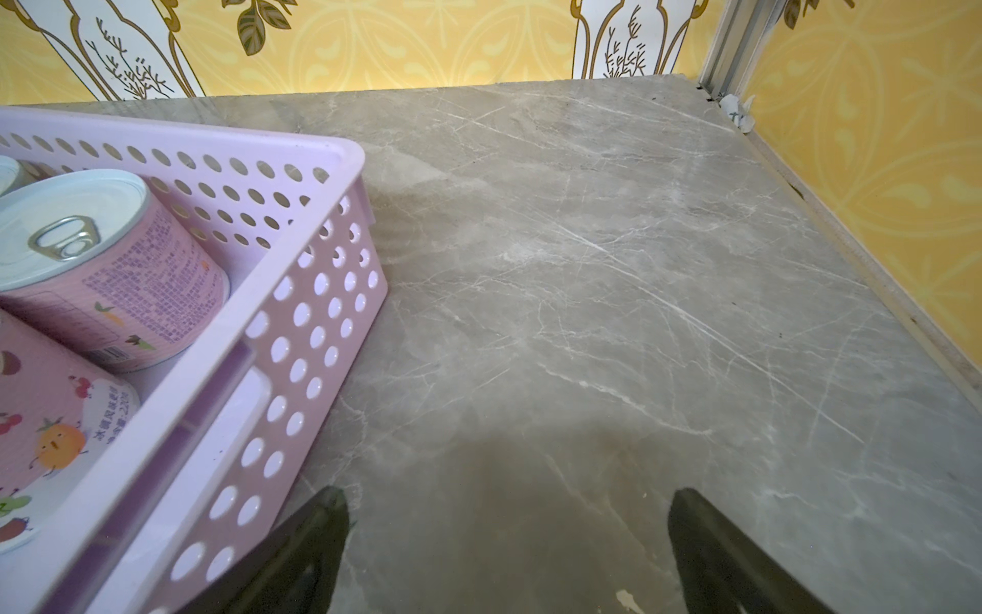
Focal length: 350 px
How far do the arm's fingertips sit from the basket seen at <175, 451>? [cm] 8.3 centimetres
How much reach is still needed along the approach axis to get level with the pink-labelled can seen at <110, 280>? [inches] 2.9 inches
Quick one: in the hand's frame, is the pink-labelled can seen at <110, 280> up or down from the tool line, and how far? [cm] 3.2 centimetres up
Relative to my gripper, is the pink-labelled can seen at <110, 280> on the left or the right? left
